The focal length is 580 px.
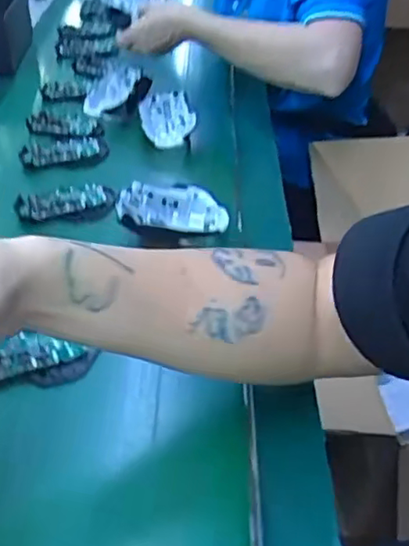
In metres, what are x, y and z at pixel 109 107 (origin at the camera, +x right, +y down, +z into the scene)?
(-0.142, -0.229, 0.853)

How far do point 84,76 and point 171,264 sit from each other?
748mm

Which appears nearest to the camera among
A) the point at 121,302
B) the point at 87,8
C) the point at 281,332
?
the point at 121,302

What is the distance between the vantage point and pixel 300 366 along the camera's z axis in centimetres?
40.2

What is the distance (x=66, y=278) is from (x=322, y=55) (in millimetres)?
573

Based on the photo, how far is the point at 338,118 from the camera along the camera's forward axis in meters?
1.07

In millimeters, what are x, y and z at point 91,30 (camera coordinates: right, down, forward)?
(-228, -459, 1175)

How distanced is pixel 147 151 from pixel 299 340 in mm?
465

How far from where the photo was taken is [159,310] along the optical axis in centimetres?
34.4

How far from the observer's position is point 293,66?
2.573 ft

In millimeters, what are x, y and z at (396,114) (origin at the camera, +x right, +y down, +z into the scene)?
(467, -383, 1650)

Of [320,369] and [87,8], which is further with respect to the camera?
[87,8]

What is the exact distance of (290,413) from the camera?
0.44 meters

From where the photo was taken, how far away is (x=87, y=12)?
1.25 meters

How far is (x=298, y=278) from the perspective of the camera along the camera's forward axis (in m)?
0.39

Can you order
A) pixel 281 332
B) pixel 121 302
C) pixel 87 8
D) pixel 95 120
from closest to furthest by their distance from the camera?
pixel 121 302, pixel 281 332, pixel 95 120, pixel 87 8

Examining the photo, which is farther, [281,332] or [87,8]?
[87,8]

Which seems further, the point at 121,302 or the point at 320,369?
the point at 320,369

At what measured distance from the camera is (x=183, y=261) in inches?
14.09

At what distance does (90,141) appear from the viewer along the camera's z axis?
79.3 centimetres

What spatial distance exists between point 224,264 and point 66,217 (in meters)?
0.34

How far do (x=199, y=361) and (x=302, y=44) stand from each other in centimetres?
53.5

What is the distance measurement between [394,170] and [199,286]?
0.68m
